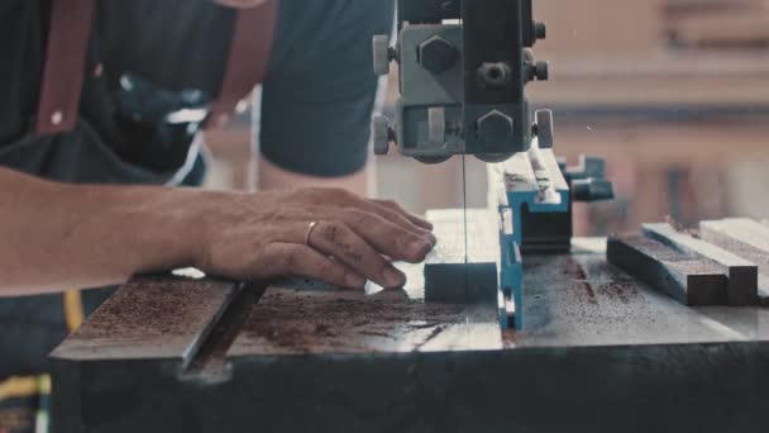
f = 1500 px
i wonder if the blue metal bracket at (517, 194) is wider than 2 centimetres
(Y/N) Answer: Y
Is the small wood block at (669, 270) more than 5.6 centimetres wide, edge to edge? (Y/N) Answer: N
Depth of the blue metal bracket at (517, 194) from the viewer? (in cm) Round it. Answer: about 114 centimetres
